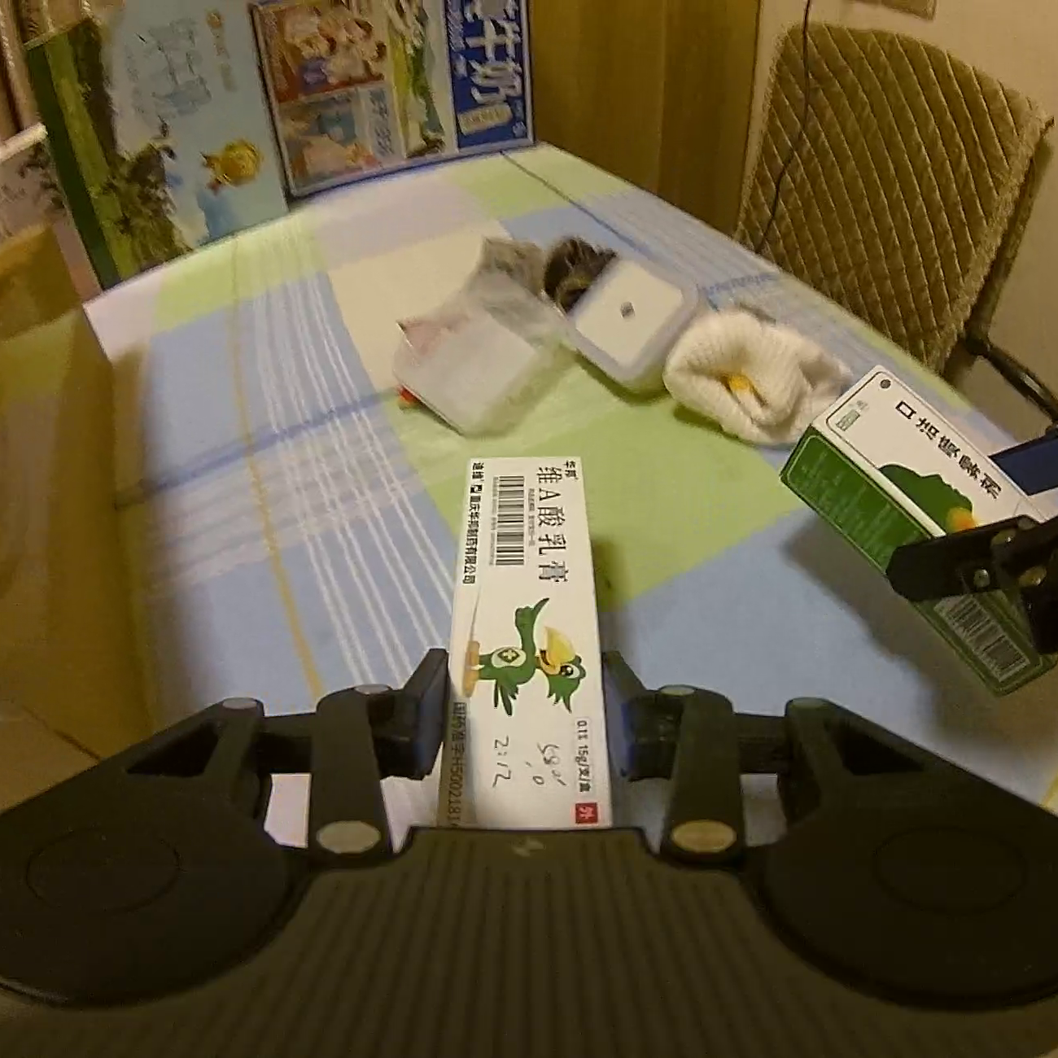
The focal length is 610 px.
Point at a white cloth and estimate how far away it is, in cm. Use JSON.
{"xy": [753, 376], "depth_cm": 27.0}
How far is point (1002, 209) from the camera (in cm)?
48.2
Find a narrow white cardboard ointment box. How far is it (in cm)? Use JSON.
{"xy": [526, 714], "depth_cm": 13.7}
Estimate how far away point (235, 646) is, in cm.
22.8
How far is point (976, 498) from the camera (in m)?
0.16
